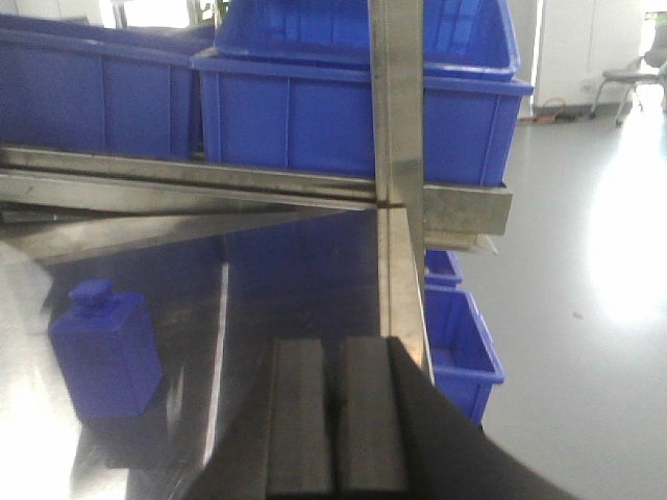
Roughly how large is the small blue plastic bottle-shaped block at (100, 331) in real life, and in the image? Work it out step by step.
Physical size ≈ 9.2 cm
Opposite edges: (88, 280), (121, 416)
Size in pixels = √((121 − 88)² + (416 − 280)²) = 140 px
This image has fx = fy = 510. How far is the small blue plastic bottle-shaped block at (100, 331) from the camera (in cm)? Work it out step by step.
Distance = focal length × physical size / size in pixels = 510 × 9.2 / 140 = 33.5 cm
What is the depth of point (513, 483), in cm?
6.7
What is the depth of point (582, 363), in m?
1.552
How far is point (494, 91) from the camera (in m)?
0.693
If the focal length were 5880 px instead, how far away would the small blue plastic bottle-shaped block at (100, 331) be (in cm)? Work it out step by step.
Distance = focal length × physical size / size in pixels = 5880 × 9.2 / 140 = 386.4 cm
